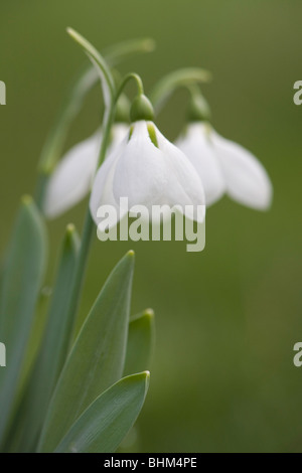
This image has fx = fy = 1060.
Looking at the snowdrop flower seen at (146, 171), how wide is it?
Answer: 26 millimetres.
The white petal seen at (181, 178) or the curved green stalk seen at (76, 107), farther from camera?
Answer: The curved green stalk.
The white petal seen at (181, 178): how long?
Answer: 25 millimetres.
